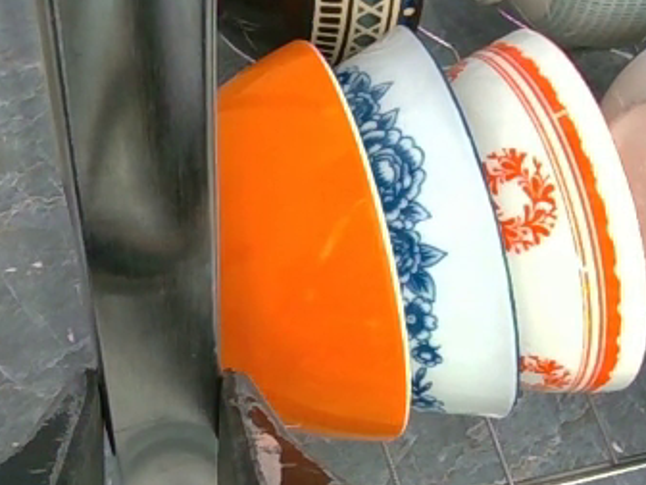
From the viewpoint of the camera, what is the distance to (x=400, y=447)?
0.33 meters

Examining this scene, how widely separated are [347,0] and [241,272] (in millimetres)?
100

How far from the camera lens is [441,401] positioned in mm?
217

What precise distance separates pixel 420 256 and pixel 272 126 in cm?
4.8

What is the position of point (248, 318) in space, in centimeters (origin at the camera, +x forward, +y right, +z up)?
(20.3, -1.8, -1.9)

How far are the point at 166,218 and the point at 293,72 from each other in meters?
0.11

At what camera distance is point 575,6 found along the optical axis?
314 mm

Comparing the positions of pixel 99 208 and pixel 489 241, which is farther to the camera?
pixel 489 241

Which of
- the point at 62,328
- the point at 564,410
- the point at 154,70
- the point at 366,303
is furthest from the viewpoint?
the point at 564,410

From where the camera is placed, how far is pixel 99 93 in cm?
10.2

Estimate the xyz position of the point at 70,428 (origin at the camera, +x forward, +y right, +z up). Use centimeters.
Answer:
(10.4, -3.3, -2.4)

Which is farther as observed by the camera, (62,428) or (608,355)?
(608,355)

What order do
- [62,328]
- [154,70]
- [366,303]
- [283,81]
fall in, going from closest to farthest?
1. [154,70]
2. [366,303]
3. [283,81]
4. [62,328]

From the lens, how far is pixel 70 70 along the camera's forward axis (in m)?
0.10

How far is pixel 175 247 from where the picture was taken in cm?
11.5

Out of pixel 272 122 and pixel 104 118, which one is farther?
pixel 272 122

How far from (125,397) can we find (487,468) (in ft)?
0.77

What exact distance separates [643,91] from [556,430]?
0.14 meters

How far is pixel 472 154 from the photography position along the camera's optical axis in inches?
8.21

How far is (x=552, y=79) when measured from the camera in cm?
23.6

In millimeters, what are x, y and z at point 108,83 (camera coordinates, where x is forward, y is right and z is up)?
(102, -27, 20)

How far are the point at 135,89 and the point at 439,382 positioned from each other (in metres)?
0.13

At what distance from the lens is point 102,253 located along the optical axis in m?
0.11
